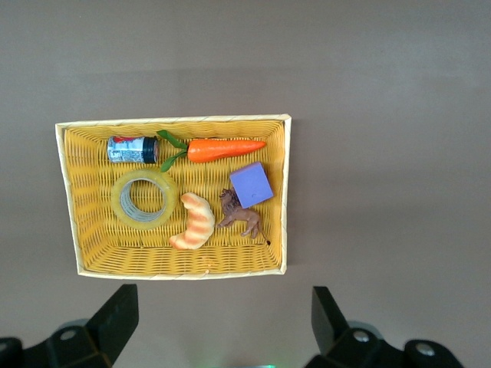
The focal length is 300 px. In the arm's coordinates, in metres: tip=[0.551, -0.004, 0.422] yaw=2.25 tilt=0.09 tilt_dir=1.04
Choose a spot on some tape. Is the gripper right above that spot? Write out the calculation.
Tape: at (142, 220)
Spot straight below the gripper: (232, 178)
Gap right in the image ≈ -0.167 m
Gap up in the image ≈ -0.078 m
Image right, in the arm's axes = (cos(yaw), sin(yaw)) = (cos(2.25), sin(2.25)) = (-0.628, 0.778)
Image up, in the arm's axes = (-sin(yaw), cos(yaw)) = (-0.778, -0.628)
Move = gap right * image right + gap up * image up = -0.167 * (-0.628, 0.778) + (-0.078) * (-0.778, -0.628) = (0.166, -0.081) m
New position = tip + move = (0.551, -0.004) + (0.166, -0.081) = (0.717, -0.085) m
Distance to move = sqrt(0.166^2 + (-0.081)^2) = 0.185 m
Lined up (within 0.02 m)? 0.185 >= 0.02, so no
